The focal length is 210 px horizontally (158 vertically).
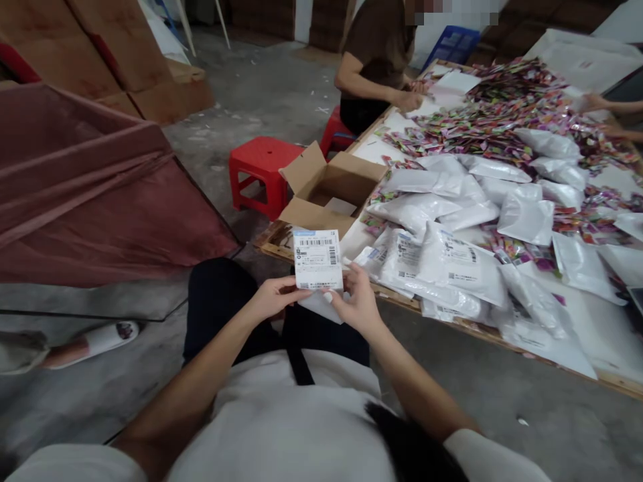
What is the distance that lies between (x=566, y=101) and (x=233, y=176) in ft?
4.865

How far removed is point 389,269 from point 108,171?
0.619m

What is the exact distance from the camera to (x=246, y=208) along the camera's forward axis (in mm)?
1197

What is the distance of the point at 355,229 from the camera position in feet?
1.831

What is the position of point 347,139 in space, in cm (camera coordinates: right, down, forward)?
(14.5, -77.3, 122.3)

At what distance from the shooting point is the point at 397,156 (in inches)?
31.21

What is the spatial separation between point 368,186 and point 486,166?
44.6 centimetres

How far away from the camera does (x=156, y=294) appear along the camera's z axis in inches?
38.45

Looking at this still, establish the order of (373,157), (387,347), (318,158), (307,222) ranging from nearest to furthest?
1. (387,347)
2. (307,222)
3. (318,158)
4. (373,157)

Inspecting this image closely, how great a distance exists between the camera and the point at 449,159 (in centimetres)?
69.8

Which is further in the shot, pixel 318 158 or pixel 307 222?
pixel 318 158

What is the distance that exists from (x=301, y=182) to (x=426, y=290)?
0.374 metres

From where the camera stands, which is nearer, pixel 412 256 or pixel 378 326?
pixel 378 326

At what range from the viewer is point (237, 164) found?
35.42 inches

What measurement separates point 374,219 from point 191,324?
55.5 cm

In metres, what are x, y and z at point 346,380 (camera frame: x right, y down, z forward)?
(0.038, 0.287, 0.328)

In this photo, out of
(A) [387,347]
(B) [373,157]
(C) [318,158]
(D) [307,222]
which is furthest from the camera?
(B) [373,157]

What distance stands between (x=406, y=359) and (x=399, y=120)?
1.172 metres

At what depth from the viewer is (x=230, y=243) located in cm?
99.2

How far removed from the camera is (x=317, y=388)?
27.0cm

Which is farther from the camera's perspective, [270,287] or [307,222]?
[307,222]

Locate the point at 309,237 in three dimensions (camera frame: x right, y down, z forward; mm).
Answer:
(-20, -8, 358)

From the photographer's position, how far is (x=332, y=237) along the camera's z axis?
0.360 m
